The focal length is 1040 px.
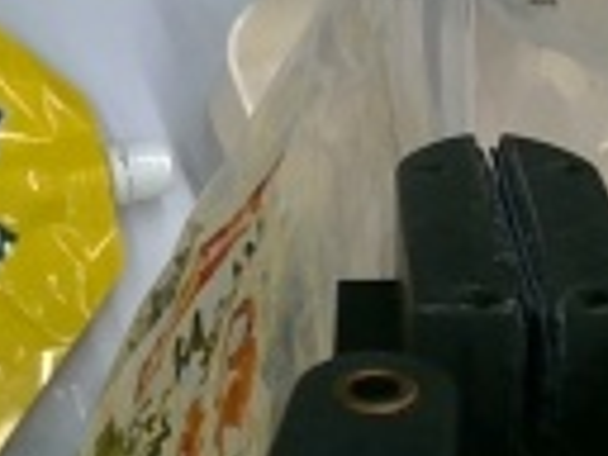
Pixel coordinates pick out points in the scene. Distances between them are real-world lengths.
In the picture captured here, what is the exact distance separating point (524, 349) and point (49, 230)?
287 mm

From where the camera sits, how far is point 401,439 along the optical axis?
6.7 cm

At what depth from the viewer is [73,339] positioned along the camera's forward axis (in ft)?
1.114

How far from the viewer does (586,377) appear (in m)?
0.078

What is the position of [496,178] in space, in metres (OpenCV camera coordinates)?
(0.021, -0.005, 0.109)

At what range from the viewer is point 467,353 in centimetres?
7.9

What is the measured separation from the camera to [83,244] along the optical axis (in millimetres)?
350

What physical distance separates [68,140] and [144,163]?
28 millimetres

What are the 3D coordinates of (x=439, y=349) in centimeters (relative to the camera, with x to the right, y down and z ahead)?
(1.1, 0.9, 8.0)

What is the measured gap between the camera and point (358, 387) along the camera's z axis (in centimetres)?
7.3

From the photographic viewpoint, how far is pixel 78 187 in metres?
0.353

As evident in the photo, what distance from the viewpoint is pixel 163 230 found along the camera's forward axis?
1.224 feet

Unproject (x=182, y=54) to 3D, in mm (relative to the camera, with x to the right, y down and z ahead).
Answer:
(-45, -67, 399)

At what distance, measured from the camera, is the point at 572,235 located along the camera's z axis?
8.8cm

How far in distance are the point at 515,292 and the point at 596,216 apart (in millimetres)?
14
